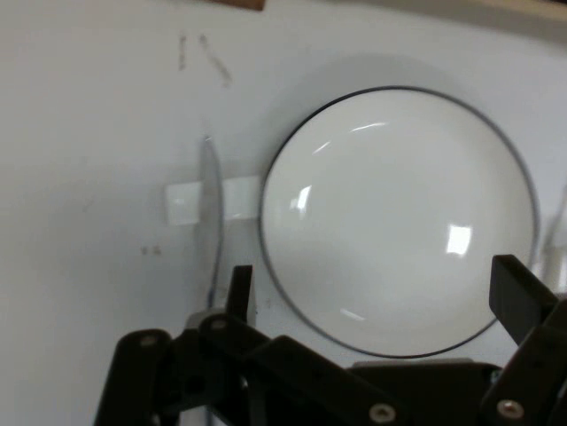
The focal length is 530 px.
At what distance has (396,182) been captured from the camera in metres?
0.385

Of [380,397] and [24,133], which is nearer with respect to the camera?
[380,397]

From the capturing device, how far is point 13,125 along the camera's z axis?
0.420 metres

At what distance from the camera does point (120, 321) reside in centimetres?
40.6

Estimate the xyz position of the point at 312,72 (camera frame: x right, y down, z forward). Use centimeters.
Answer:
(2.1, -10.4, 39.8)

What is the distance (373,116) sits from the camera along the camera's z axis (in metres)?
0.376

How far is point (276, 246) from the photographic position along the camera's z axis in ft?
1.208

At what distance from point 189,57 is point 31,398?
0.286 meters

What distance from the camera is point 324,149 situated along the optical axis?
37.9cm

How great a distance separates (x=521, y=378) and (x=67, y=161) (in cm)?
38.5

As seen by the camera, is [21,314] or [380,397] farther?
[21,314]

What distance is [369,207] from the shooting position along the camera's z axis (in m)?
0.385

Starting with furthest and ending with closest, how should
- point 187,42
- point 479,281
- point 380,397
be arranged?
point 187,42
point 479,281
point 380,397

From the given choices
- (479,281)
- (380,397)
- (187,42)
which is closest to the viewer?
(380,397)

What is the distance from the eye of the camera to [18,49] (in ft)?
1.385

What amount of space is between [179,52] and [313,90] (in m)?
0.106

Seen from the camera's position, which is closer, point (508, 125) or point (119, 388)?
point (119, 388)

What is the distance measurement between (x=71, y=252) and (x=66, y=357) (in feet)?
0.259

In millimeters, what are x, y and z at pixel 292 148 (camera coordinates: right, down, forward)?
(6, -44, 369)

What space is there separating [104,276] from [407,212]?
231mm

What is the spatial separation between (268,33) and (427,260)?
20.4cm

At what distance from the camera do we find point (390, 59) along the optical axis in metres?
0.392

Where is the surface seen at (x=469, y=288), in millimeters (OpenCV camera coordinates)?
(130, 54, 378)
